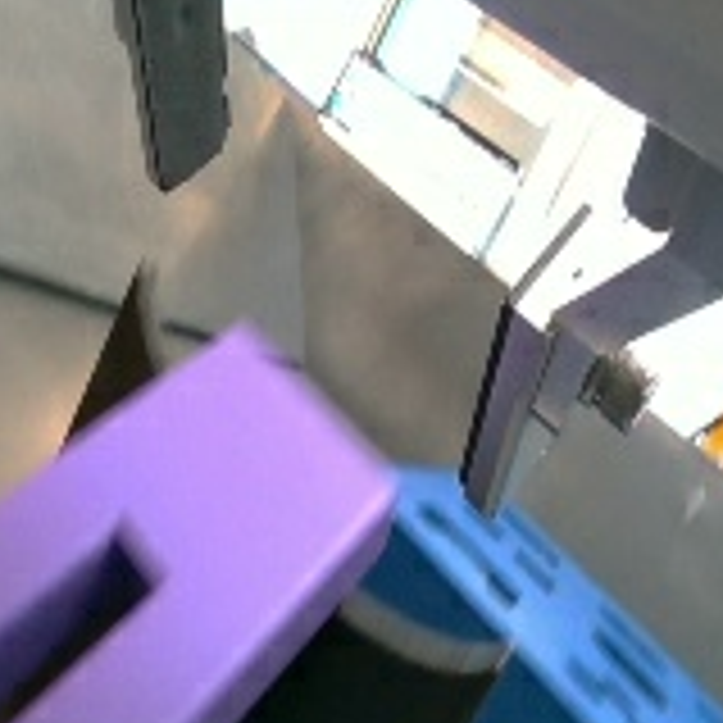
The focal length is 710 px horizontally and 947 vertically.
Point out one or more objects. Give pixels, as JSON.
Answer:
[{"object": "purple block", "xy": [61, 666]}]

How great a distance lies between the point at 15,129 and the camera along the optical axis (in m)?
0.355

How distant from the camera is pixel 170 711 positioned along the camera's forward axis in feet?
0.377

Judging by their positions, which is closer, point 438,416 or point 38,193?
point 38,193

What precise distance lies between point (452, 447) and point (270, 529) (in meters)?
0.461

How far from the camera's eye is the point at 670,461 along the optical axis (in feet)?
1.798

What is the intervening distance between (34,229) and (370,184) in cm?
35.3

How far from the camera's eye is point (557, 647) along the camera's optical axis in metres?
0.292

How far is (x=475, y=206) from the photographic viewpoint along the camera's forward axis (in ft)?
8.332

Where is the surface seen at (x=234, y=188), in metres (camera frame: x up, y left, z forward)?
(0.102, 0.101, 0.563)

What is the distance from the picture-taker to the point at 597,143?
8.272ft

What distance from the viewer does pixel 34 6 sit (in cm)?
38.3

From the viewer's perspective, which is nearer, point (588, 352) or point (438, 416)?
point (588, 352)

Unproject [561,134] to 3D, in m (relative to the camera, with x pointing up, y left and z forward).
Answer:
(0.583, -0.682, 2.562)

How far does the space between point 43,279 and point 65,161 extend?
0.059 meters

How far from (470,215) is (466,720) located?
245.8 cm

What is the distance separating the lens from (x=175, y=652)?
0.397 feet

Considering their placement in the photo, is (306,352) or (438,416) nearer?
(438,416)
